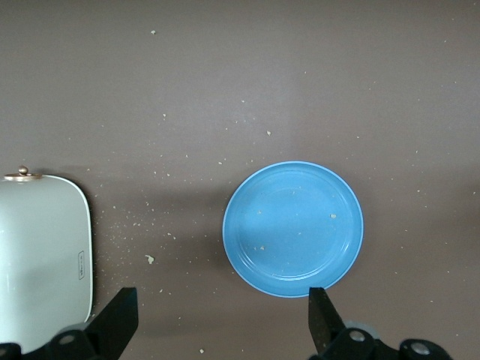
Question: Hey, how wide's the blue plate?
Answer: 19.9cm

